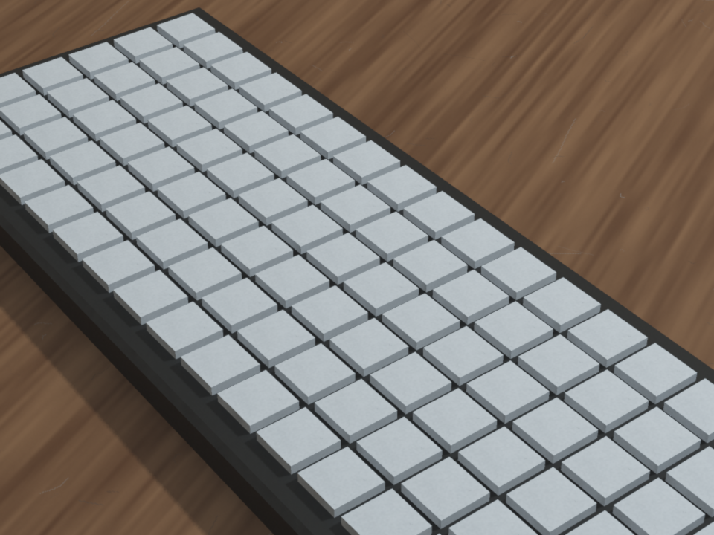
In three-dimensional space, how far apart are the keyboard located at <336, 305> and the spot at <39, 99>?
Straight line: 15.7 centimetres.
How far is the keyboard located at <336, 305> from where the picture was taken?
It's 44.3 centimetres away.
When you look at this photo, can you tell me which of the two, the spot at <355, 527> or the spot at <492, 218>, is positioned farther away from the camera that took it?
The more distant is the spot at <492, 218>.
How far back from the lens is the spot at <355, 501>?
Depth: 38.2 centimetres.
